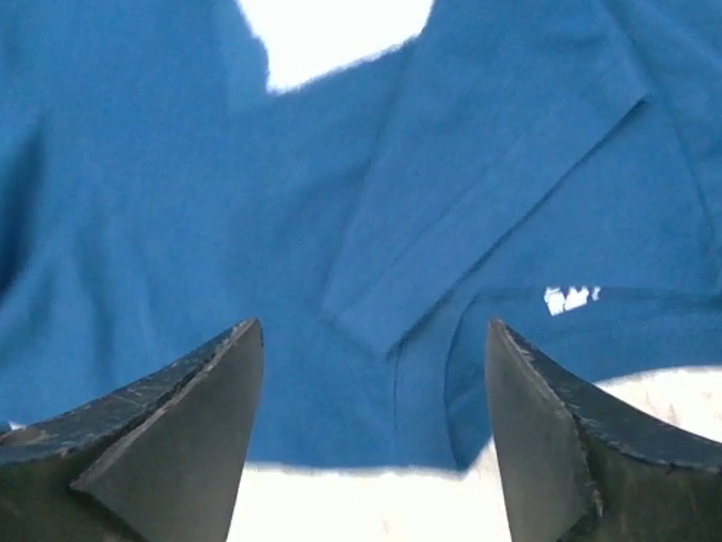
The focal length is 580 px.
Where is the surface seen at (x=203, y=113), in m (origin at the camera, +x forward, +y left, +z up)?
(0.253, 0.068, 0.069)

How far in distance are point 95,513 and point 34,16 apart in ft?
0.86

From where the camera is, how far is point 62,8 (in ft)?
0.84

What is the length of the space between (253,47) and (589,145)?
14.7cm

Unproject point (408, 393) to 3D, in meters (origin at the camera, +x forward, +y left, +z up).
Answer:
(0.255, -0.021, -0.054)

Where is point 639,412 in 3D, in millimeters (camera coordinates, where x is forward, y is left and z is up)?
(86, -43, -22)

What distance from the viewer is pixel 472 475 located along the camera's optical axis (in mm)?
259

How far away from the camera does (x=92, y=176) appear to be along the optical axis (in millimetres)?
263

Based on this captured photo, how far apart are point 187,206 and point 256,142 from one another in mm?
42

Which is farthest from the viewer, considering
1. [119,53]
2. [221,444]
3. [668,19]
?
[119,53]

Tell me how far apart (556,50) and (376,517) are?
22.1cm

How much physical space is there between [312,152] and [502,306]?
105mm

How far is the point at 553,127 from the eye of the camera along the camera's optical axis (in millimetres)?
232

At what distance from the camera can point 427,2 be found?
23.4 centimetres

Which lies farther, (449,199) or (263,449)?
(263,449)

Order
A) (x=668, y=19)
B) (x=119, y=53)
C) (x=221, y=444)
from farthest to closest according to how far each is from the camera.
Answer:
1. (x=119, y=53)
2. (x=668, y=19)
3. (x=221, y=444)

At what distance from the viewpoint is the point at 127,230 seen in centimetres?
26.5

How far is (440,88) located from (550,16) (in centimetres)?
5.2

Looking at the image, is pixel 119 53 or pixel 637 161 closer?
pixel 637 161

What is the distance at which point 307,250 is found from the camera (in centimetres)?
25.5

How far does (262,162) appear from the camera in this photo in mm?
253

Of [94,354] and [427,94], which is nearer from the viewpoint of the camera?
[427,94]

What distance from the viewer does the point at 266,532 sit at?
0.28m
